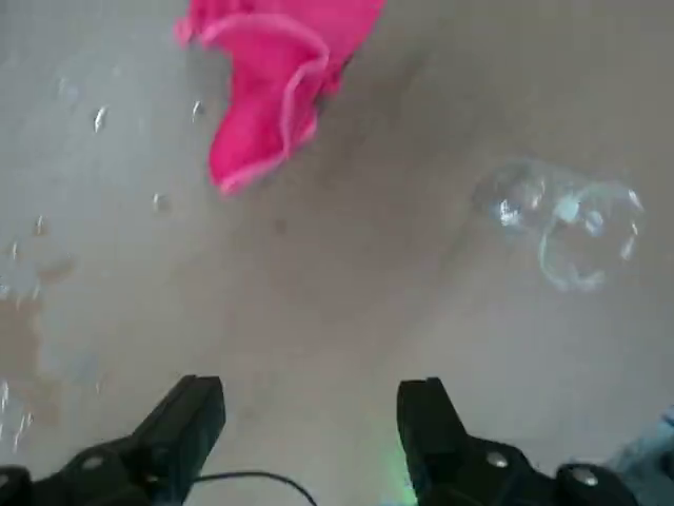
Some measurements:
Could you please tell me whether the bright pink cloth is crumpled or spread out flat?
Crumpled and bunched up
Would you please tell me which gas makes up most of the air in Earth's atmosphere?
Nitrogen makes up most of the air in Earth's atmosphere.
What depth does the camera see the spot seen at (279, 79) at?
245 mm
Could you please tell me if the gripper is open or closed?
The gripper is open, with a wide gap between its two black jaws.
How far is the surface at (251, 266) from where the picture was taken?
340 mm
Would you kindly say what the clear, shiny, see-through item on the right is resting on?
It is resting on the dull greyish-beige surface.
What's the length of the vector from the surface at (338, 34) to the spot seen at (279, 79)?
44 mm
